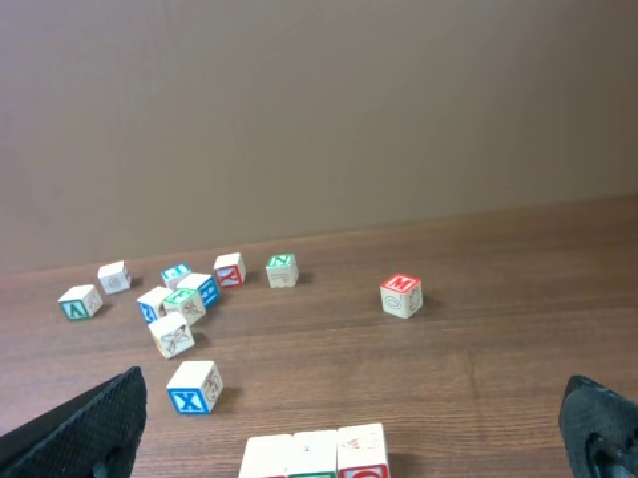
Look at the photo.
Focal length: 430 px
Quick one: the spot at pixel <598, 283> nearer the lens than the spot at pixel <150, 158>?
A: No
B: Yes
B
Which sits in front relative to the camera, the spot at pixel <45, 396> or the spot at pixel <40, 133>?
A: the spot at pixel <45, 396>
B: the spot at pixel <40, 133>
A
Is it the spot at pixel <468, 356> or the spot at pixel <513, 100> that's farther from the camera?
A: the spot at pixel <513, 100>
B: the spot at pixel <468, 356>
A
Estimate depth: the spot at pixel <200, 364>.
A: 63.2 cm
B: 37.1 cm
B
